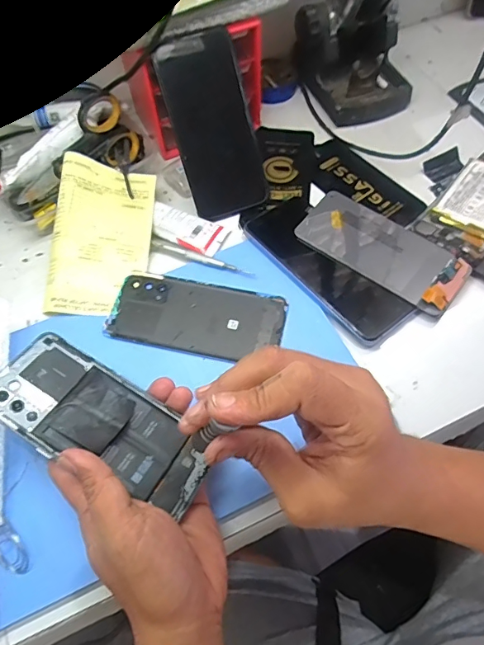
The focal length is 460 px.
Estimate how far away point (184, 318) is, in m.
0.41
